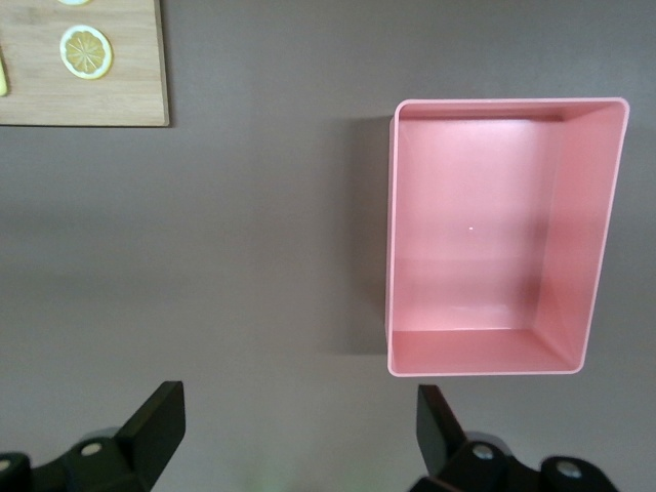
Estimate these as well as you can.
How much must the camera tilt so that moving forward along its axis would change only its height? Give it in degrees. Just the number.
15

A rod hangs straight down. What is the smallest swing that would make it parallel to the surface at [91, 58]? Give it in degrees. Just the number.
90

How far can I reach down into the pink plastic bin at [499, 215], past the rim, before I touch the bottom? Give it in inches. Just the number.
3.8

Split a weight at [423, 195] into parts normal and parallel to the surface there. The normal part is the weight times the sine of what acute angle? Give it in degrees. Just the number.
90

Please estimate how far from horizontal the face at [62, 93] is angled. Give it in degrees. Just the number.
3

